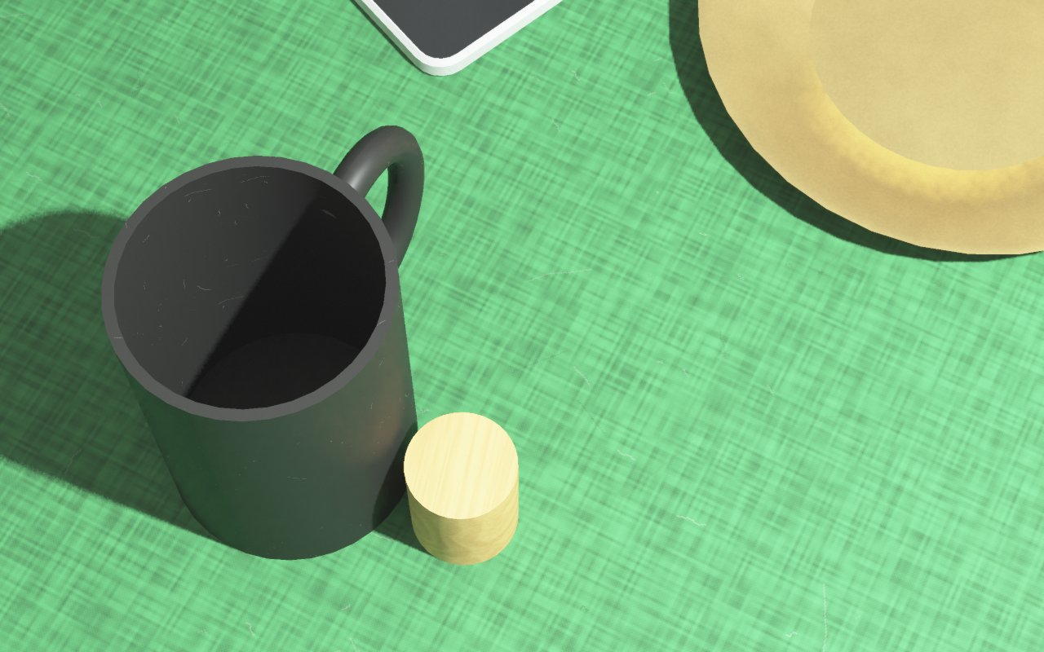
Q: Work out how far the mug at pixel (270, 330) is from the camera's viewpoint.
A: Close to 55.6 cm.
Q: Measure how far the cylinder at pixel (462, 487) and the mug at pixel (270, 330) are from each other.
A: roughly 8.7 cm
Q: Depth to the cylinder at pixel (462, 487), please.
A: About 50.4 cm from the camera.
Q: Between pixel (244, 202) and pixel (768, 281), what's the distance?
A: Around 16.5 cm.
